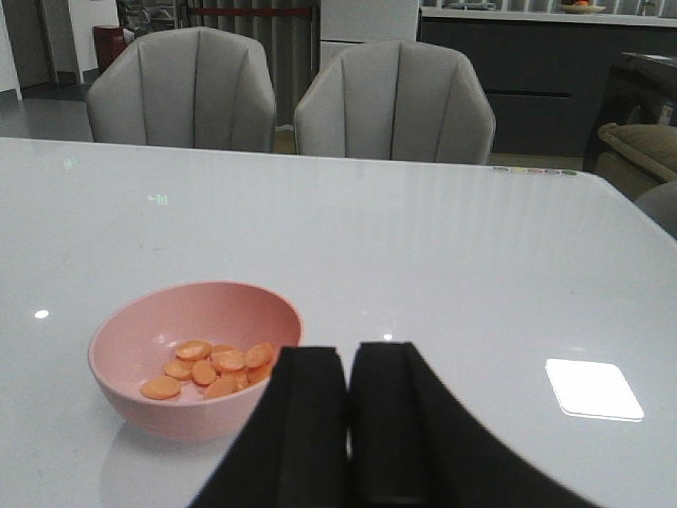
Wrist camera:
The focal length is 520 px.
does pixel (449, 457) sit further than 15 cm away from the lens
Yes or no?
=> No
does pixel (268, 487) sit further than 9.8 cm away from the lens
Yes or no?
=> No
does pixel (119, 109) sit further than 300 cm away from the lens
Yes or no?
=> No
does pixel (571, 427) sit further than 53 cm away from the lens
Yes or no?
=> No
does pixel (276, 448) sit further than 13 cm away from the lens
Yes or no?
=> No
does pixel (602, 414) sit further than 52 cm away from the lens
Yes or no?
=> No
